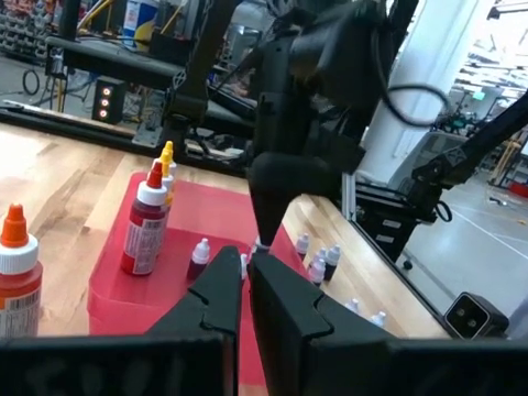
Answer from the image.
Q1. Would a 100 millimeters advance of the TCP along its approach vector fall short of the red bottle @ (145,224)? Answer yes or no.
A1. Yes.

Q2. how far is the red bottle @ (145,224) off the gripper centerline, left or right? Roughly is fine. Reply in plain English.
A2. Estimate: 81 millimeters left.

